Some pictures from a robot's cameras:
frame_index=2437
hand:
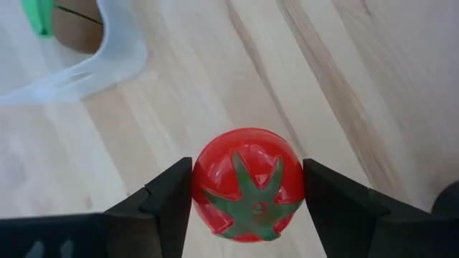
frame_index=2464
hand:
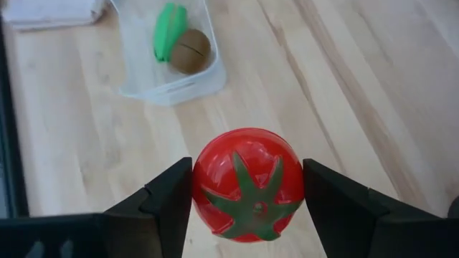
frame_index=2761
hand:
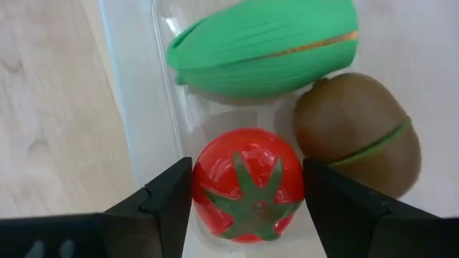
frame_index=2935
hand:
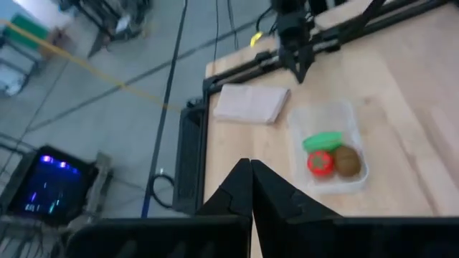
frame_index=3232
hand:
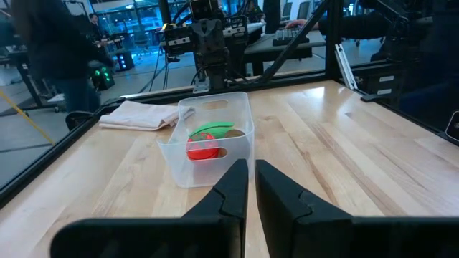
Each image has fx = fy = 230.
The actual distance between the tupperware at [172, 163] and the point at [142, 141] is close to 8.3in.
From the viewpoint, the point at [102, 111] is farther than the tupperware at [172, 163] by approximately 14.6in.
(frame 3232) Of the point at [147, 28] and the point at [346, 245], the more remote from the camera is the point at [147, 28].
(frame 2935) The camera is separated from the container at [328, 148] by 20.1in.
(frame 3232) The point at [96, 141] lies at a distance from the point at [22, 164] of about 99.8in.
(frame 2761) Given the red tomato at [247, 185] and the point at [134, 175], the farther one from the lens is the point at [134, 175].
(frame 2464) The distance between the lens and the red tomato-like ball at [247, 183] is 3.6in.
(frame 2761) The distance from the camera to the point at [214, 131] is 5.5in.
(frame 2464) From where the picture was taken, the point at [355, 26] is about 12.8in away.
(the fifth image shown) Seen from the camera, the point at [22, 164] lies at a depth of 91.2in.
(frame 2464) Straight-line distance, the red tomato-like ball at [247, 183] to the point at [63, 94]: 18.3in.
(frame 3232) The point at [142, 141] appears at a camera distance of 20.4in.
